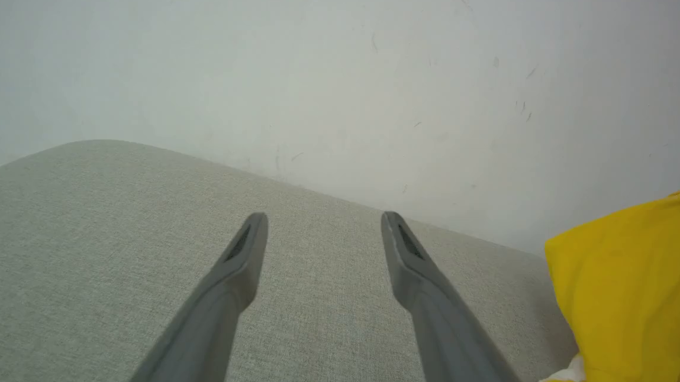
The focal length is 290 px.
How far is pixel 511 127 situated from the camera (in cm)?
51.4

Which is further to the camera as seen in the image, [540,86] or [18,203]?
[540,86]

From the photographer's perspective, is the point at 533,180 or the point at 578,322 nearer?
the point at 578,322

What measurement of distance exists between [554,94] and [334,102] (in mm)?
375

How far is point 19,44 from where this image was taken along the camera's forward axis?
51.0cm

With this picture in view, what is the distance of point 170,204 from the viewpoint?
0.310 m

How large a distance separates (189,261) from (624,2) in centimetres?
68.0

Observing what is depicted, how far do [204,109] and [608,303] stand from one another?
2.033 ft

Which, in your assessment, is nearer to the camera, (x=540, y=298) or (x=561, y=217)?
(x=540, y=298)

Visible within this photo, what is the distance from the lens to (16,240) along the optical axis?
0.724ft

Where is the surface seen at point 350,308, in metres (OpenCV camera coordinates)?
(0.009, 0.099, 0.249)

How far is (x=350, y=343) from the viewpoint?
0.221 meters

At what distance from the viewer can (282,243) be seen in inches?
11.82

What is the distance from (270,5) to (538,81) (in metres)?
0.458

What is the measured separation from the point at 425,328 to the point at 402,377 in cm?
17.2

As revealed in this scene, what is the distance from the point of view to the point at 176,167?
1.298 feet

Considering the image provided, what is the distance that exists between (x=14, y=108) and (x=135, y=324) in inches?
28.68

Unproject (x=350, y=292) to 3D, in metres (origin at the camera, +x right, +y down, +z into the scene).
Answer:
(0.009, 0.091, 0.265)

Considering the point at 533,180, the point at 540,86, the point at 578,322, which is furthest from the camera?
the point at 533,180

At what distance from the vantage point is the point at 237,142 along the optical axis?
574 millimetres

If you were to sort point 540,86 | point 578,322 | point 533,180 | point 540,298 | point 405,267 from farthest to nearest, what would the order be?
1. point 533,180
2. point 540,86
3. point 540,298
4. point 578,322
5. point 405,267

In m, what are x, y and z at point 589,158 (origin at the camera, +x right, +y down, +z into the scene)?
(0.459, -0.059, 0.529)

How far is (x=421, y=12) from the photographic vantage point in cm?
44.3
